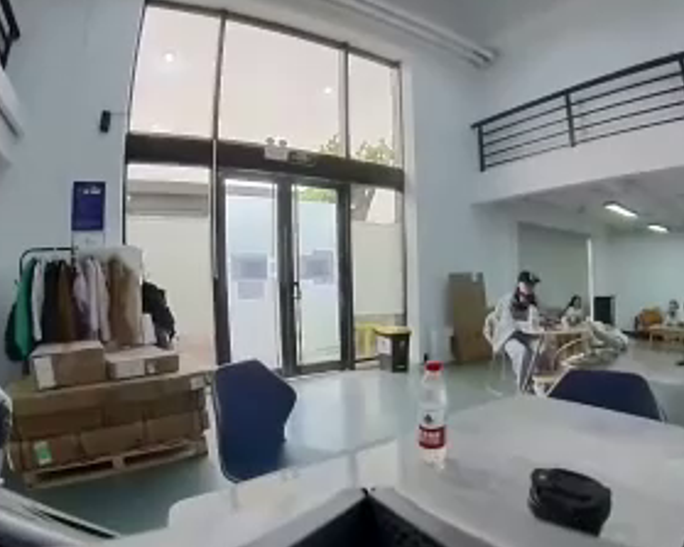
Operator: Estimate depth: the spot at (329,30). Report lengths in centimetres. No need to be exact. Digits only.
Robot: 441
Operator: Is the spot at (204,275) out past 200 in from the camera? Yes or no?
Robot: No
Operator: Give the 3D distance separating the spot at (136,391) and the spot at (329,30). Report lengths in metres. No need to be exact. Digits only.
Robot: 4.63
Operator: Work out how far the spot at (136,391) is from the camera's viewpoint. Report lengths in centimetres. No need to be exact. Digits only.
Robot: 217
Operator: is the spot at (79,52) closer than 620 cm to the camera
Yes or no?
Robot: Yes
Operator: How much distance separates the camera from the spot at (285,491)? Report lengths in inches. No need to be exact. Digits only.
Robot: 26
